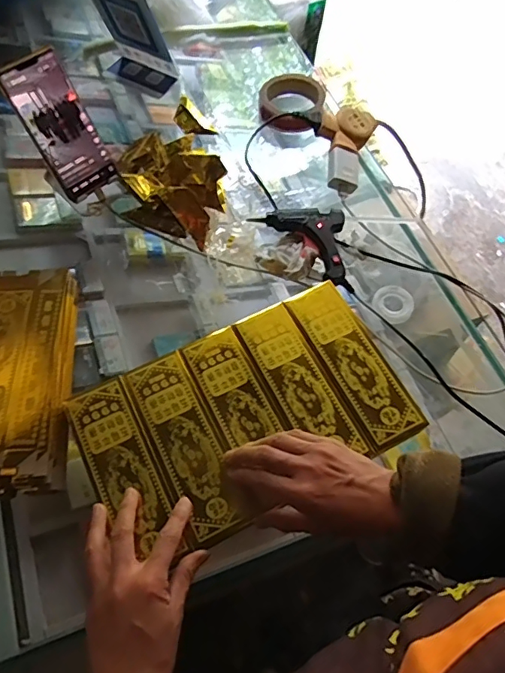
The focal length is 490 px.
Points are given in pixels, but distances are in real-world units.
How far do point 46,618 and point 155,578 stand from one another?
17.1cm

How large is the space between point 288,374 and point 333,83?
4.798 ft

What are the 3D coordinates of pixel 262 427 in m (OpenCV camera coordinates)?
(0.010, 0.093, 0.500)

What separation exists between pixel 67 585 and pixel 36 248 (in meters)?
0.45

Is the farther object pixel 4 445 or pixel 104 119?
pixel 104 119

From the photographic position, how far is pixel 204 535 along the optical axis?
450 mm

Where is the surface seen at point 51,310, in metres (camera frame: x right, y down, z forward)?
(-0.230, -0.030, 0.563)

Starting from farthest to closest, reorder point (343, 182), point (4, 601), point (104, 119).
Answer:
point (104, 119) > point (343, 182) > point (4, 601)

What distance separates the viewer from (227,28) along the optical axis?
2.666 ft

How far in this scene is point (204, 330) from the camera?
0.69 m

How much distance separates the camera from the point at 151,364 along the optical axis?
52.8 centimetres

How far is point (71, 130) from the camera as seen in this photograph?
0.60 meters

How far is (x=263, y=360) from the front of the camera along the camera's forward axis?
1.738 ft

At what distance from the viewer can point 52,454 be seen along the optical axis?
492mm

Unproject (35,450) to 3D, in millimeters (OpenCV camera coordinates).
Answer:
(-215, 113, 487)

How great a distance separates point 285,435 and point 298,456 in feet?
0.09

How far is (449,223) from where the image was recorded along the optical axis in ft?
5.38

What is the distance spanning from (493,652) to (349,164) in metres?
0.59

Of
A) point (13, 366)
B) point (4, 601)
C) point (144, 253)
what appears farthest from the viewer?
point (144, 253)

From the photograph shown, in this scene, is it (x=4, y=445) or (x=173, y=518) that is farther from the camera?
(x=4, y=445)

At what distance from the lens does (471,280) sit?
5.110 ft

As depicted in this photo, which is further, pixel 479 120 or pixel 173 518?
pixel 479 120

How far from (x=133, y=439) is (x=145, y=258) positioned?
333mm
